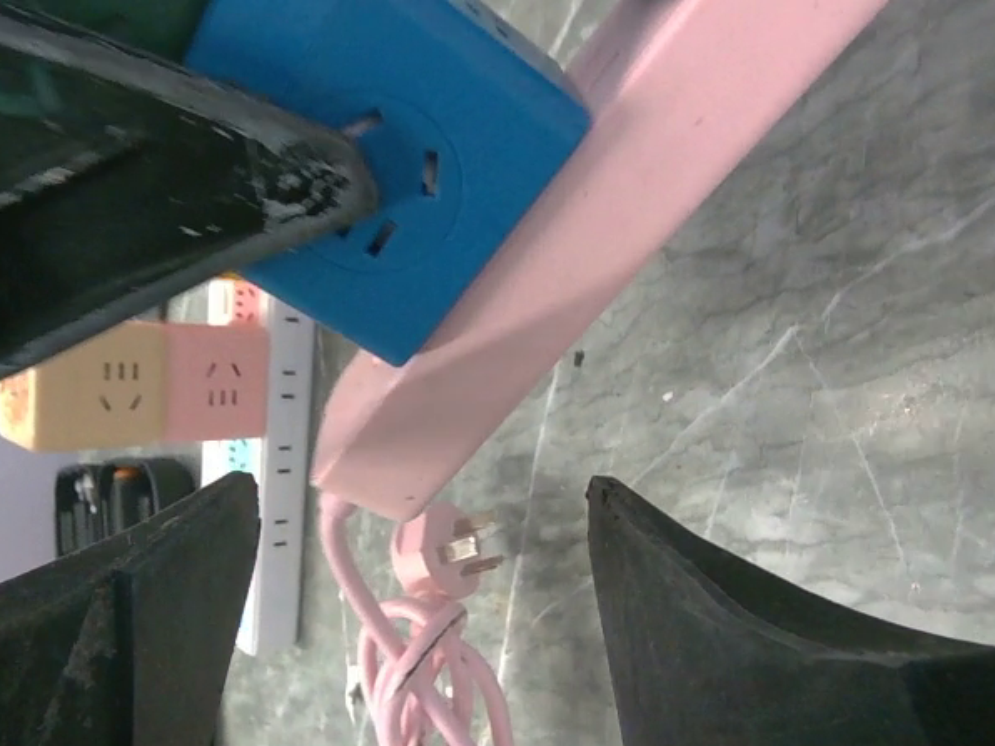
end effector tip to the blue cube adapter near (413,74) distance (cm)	8
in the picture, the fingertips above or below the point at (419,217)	below
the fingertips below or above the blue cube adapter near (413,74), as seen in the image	below
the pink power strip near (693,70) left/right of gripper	right
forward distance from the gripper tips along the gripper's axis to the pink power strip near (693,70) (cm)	3
